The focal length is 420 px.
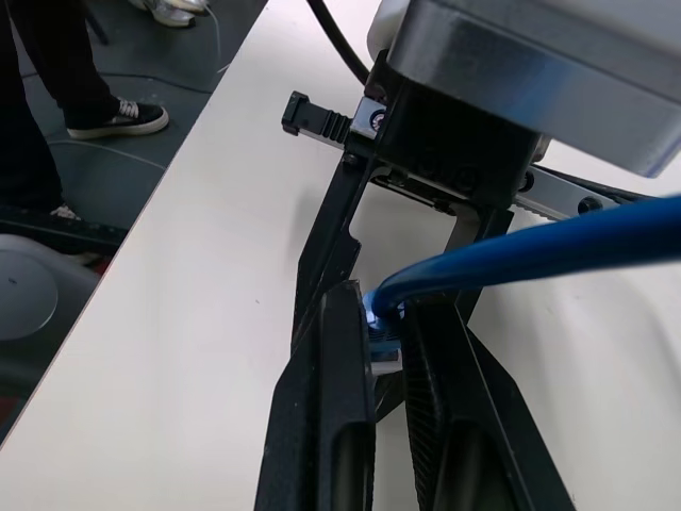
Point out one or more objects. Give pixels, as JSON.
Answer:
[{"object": "blue cable", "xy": [531, 242]}]

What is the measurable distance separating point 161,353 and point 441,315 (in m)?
0.105

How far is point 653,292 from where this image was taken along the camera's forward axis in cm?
18.8

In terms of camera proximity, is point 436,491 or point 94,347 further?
point 94,347

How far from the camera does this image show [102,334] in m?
0.143

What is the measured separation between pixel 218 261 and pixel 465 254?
12.3 centimetres

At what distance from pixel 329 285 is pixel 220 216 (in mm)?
81

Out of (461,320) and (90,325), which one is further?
(90,325)

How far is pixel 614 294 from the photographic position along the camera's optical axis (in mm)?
185

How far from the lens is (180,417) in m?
0.133

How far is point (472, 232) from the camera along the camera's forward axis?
0.116m

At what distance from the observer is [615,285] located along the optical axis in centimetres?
18.8

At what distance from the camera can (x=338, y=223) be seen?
11.3 cm

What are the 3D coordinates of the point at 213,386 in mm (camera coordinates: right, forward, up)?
(-41, 138, -42)

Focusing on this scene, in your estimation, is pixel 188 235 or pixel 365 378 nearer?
pixel 365 378

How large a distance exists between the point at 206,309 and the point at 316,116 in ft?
0.256

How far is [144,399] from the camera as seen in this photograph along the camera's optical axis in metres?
0.134

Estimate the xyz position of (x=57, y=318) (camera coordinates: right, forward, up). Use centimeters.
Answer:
(-18.0, 27.0, -3.8)
